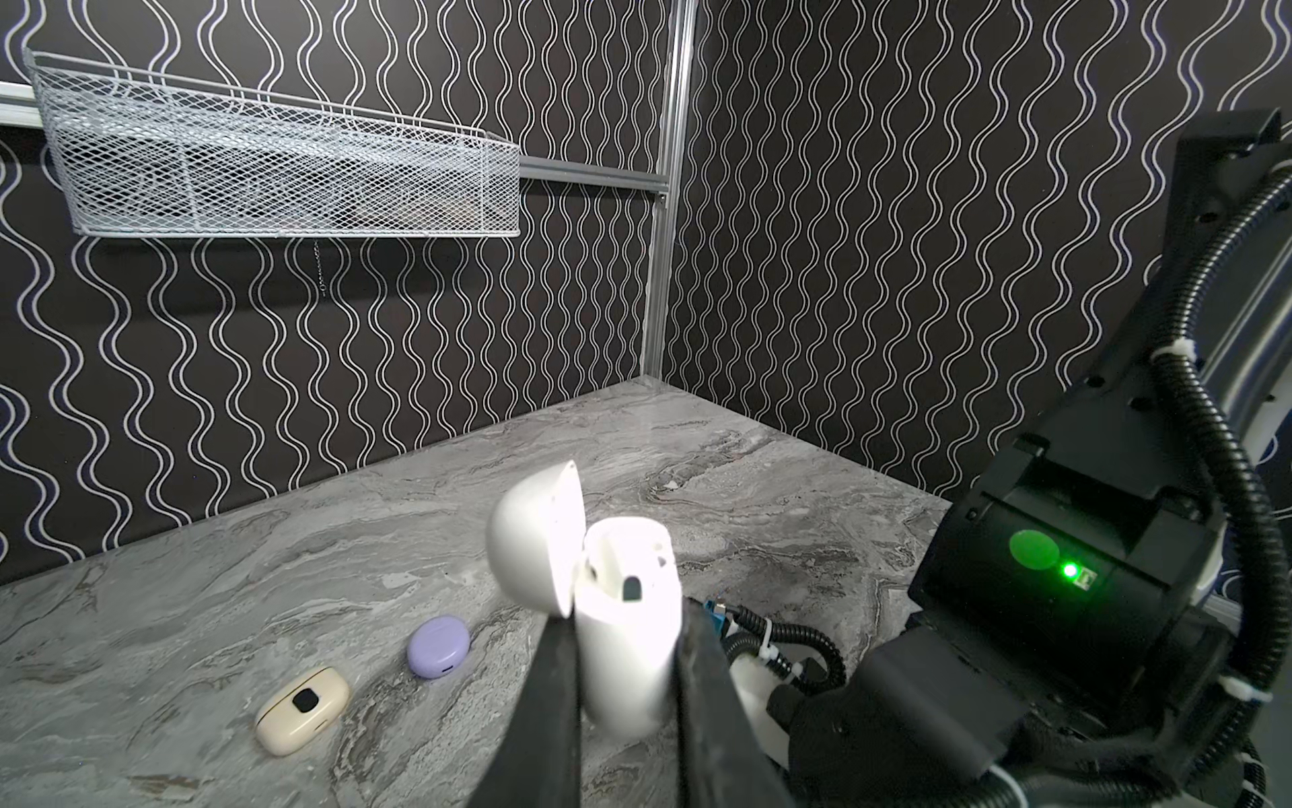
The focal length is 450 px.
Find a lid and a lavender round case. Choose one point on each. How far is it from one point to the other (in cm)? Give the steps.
Lid: pixel (535, 528), depth ≈ 8.4 cm
Lavender round case: pixel (441, 637), depth ≈ 39.0 cm
Gap in the image plane ≈ 23.7 cm
Depth gap = 39.0 - 8.4 = 30.6 cm
Total distance = sqrt(gap in the image plane^2 + depth gap^2) = sqrt(23.7^2 + 30.6^2) = 38.7 cm
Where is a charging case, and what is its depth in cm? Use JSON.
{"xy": [599, 574], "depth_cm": 8.5}
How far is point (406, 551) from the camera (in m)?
0.500
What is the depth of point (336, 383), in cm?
61.9
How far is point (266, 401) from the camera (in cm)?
56.6
